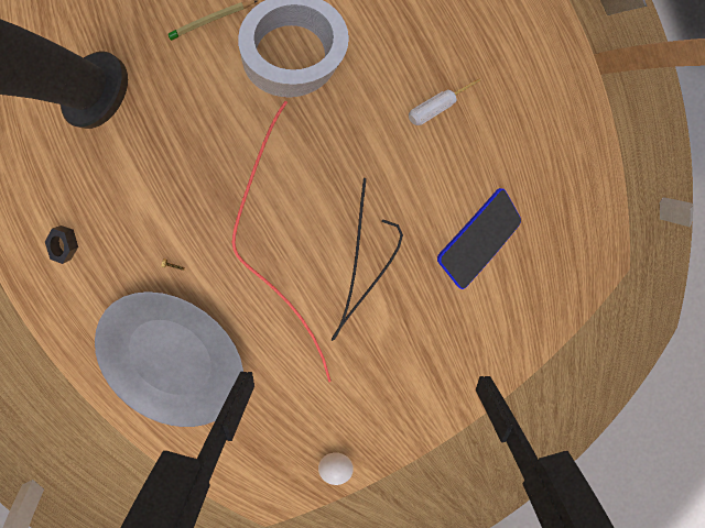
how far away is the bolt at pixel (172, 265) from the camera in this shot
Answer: 29 centimetres
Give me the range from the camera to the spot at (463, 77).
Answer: 32 centimetres
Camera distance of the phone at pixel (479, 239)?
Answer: 38 centimetres
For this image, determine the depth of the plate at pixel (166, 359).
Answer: 32 centimetres
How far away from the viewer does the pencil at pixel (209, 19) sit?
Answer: 22 centimetres
